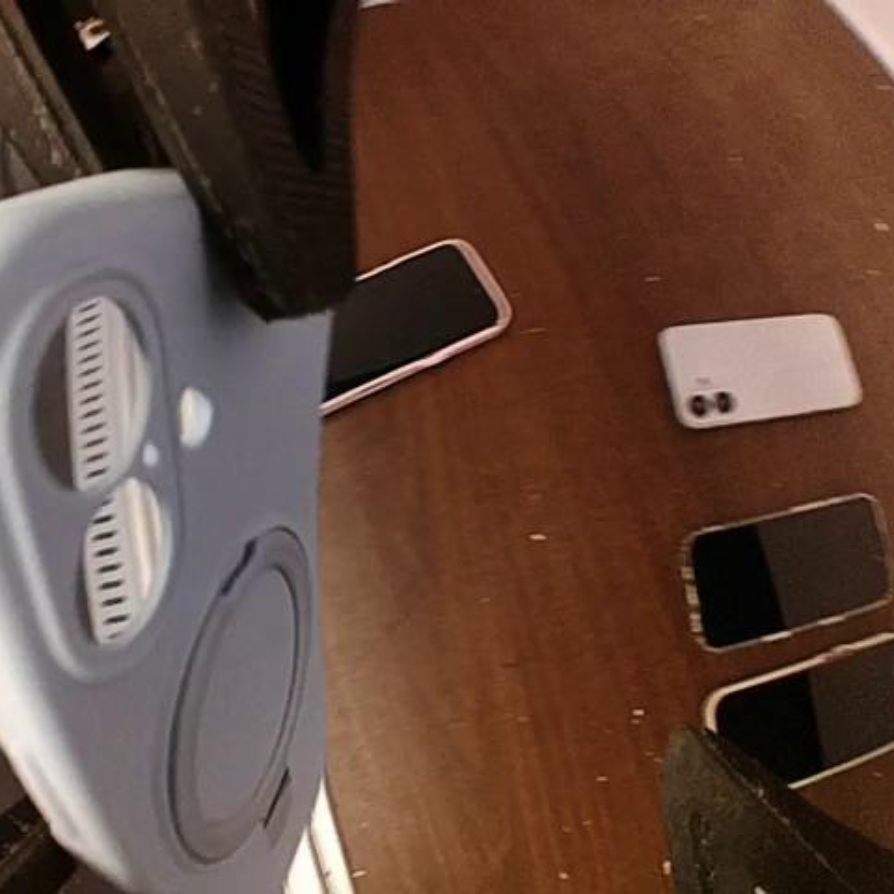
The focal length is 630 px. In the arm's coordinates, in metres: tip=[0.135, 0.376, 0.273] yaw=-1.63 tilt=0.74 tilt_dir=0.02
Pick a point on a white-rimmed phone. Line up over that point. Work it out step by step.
White-rimmed phone: pixel (416, 311)
Spot straight below the gripper: (438, 684)
Error right in the picture ≈ -0.007 m
Error up in the picture ≈ 0.231 m
Picture right, in the arm's axes = (cos(yaw), sin(yaw)) = (cos(-1.63), sin(-1.63)) = (-0.059, -0.998)
Picture up, in the arm's axes = (-sin(yaw), cos(yaw)) = (0.998, -0.059)
Move = error right × picture right + error up × picture up = -0.007 × (-0.059, -0.998) + 0.231 × (0.998, -0.059) = (0.231, -0.007) m
New position = tip + move = (0.135, 0.376) + (0.231, -0.007) = (0.366, 0.369) m
Distance to move = √(0.231² + (-0.007)²) = 0.231 m
Lined up to begin with (within 0.02 m)? 0.231 ≥ 0.02, so no
